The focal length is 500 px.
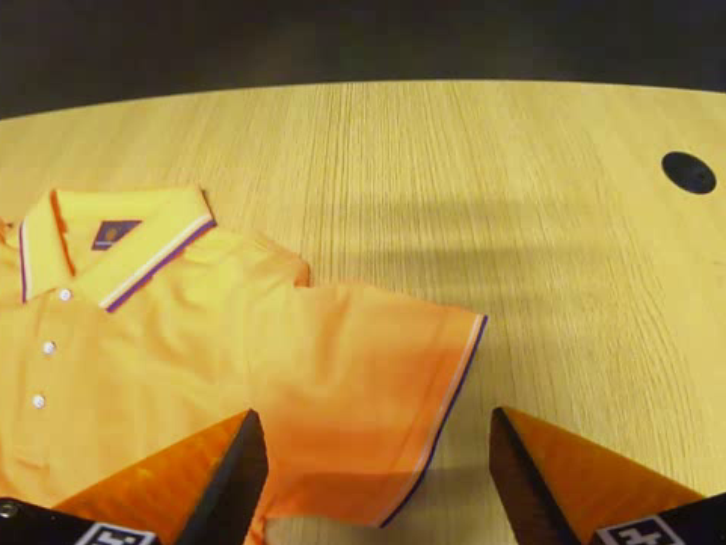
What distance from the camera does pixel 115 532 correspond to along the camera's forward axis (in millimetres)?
74

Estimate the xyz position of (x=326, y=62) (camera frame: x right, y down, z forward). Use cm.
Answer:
(-3.4, -21.8, 40.5)

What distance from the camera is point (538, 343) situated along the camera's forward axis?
262mm

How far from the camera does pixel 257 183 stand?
0.36 m

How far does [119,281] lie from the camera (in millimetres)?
299

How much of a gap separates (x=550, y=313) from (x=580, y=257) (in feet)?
0.18

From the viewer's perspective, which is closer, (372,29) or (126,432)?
(126,432)

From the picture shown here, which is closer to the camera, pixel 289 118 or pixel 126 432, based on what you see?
pixel 126 432

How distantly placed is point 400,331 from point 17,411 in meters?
0.25

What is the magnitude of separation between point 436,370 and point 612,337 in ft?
0.35

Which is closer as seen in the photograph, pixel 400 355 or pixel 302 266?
pixel 400 355

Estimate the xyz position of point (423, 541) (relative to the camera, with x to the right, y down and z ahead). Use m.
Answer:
(0.029, 0.151, 0.202)

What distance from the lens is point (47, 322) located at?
0.28 m

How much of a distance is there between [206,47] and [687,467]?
0.51 metres

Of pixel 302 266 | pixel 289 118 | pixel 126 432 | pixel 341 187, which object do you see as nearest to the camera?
pixel 126 432

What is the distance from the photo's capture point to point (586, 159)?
0.35m

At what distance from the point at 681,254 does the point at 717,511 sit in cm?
27.2

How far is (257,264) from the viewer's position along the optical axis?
0.958ft

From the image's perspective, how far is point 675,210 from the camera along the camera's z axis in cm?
30.8

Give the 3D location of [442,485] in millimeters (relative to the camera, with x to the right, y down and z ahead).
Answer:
(39, 122, 219)

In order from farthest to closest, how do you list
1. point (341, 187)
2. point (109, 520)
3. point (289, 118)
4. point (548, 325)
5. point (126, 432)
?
point (289, 118) → point (341, 187) → point (548, 325) → point (126, 432) → point (109, 520)

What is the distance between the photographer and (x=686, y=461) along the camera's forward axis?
0.666ft

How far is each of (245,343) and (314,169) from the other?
170 millimetres
